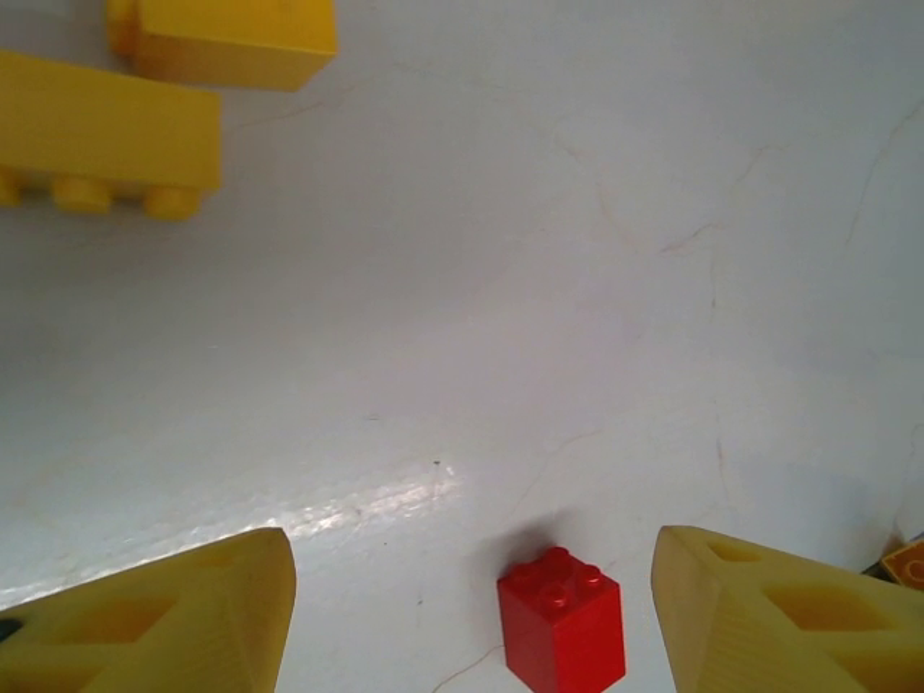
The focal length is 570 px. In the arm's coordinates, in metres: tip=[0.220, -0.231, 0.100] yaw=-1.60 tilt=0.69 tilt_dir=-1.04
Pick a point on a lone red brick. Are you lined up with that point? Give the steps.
Lone red brick: at (563, 657)
Going straight down, the gripper lands at: (304, 444)
Offset right in the picture ≈ 0.073 m
Offset up in the picture ≈ -0.078 m
Picture right, in the arm's axes = (cos(yaw), sin(yaw)) = (cos(-1.60), sin(-1.60)) = (-0.029, -1.000)
Picture up, in the arm's axes = (-sin(yaw), cos(yaw)) = (1.000, -0.029)
Move = offset right × picture right + offset up × picture up = 0.073 × (-0.029, -1.000) + (-0.078) × (1.000, -0.029) = (-0.080, -0.071) m
Target = tip + move = (0.220, -0.231) + (-0.080, -0.071) = (0.140, -0.302) m
Length of the move = √((-0.080)² + (-0.071)²) = 0.107 m
Lined up (within 0.02 m)? 0.107 ≥ 0.02, so no
